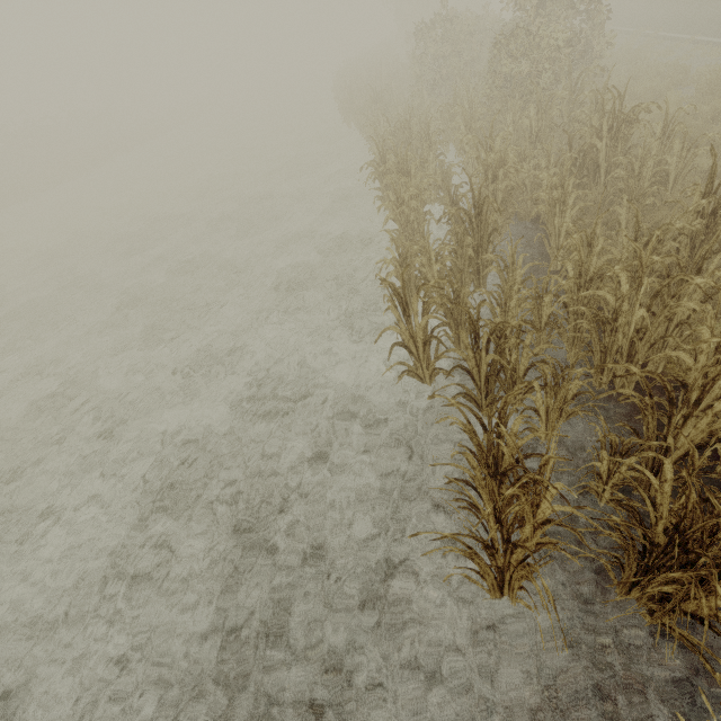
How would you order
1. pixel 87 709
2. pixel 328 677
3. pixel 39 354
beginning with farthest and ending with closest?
1. pixel 39 354
2. pixel 87 709
3. pixel 328 677

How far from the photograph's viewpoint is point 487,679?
114 inches

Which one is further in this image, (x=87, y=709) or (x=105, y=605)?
(x=105, y=605)

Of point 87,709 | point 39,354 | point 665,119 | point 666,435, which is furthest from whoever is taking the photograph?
point 39,354

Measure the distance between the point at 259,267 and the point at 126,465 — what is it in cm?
592

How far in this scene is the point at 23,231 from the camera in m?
23.1

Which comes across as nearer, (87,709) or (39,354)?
(87,709)

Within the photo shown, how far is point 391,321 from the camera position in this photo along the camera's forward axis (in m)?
6.59

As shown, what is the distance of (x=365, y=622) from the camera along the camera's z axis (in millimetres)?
3395

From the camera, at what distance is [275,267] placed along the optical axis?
374 inches

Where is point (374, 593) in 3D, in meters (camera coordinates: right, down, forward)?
(0.14, 2.29, 3.54)

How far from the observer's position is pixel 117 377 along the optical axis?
7.54 metres

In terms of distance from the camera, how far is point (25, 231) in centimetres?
2294

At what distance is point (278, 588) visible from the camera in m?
3.80

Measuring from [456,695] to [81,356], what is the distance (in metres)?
9.80

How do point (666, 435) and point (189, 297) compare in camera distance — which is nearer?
point (666, 435)

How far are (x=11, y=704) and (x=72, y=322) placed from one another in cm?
922

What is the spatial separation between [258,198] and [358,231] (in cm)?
695

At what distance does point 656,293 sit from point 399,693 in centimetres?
414

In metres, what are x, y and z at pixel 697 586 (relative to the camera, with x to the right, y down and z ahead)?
(1.86, 1.24, 1.99)

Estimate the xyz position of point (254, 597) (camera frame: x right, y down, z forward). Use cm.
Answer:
(-112, 250, 380)

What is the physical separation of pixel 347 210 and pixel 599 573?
10730mm
